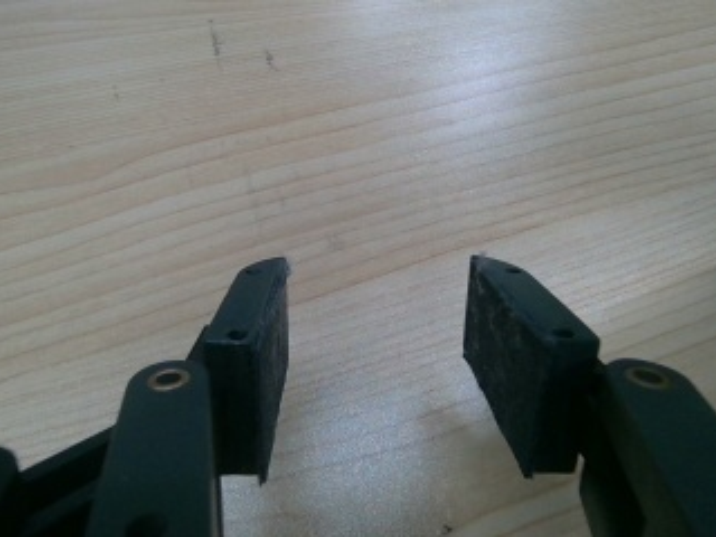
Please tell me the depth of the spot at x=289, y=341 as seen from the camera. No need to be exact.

13 cm.

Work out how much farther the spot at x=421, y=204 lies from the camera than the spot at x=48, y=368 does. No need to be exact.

4 cm.

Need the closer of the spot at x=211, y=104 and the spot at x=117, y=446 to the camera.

The spot at x=117, y=446.

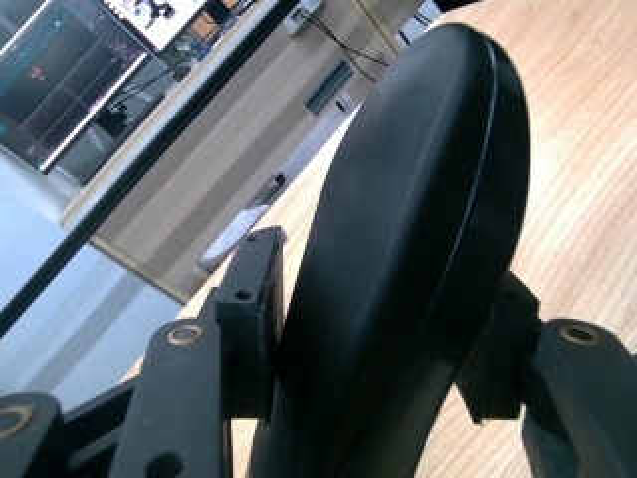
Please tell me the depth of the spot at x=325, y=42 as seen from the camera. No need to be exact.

155 cm.

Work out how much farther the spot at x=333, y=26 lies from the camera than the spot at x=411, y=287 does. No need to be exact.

141 cm.

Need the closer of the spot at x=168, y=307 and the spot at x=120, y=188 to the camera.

The spot at x=120, y=188.

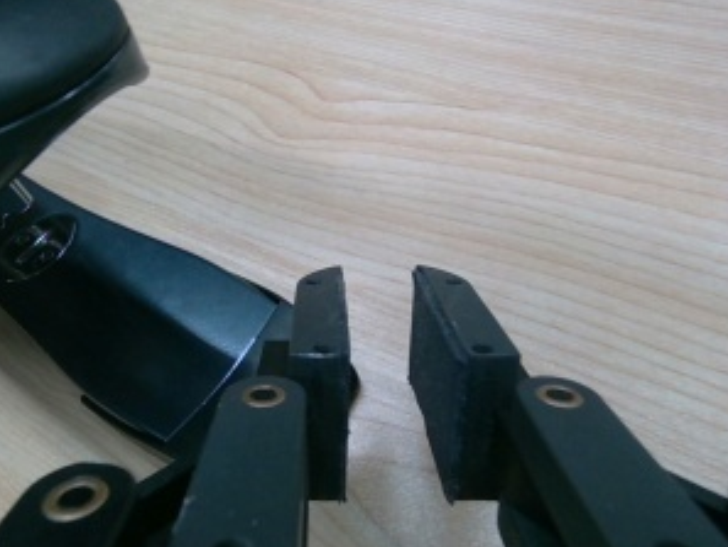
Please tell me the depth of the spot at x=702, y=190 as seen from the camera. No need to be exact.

16 cm.

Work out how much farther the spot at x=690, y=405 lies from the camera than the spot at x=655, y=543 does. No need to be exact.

8 cm.

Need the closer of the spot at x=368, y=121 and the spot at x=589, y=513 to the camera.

The spot at x=589, y=513.

